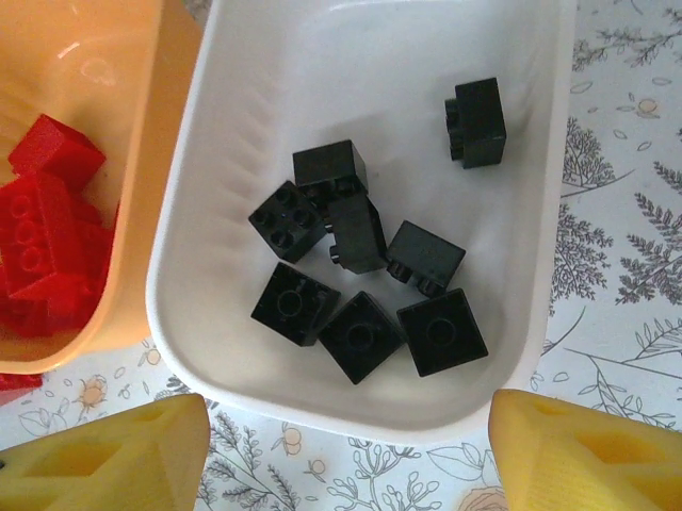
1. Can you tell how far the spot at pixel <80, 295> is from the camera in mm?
234 mm.
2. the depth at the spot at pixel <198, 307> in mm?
202 mm.
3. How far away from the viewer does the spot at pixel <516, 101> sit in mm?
217 mm.
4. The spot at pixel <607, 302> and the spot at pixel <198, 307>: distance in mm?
196 mm.
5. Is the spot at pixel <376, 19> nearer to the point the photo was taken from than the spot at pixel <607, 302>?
No.
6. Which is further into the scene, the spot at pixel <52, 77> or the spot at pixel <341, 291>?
The spot at pixel <52, 77>.
